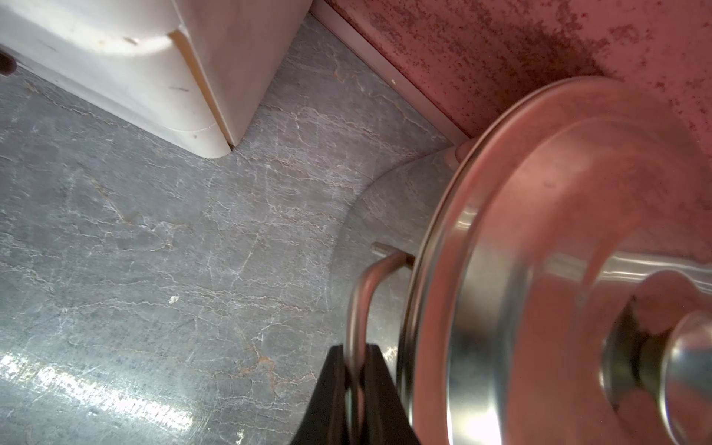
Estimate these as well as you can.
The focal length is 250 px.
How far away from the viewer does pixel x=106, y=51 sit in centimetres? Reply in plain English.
7.8 cm.

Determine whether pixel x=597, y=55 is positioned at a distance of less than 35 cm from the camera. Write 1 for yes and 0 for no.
1

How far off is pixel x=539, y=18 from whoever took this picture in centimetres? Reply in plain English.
Estimated at 18.8 cm.

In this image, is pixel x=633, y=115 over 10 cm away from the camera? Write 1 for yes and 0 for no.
1

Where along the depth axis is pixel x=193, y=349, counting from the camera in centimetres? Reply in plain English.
Roughly 21.6 cm from the viewpoint.

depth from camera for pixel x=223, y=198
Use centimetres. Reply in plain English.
The camera is 22.4 cm from pixel x=223, y=198.

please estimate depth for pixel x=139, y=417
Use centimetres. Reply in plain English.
I'd estimate 20.4 cm.

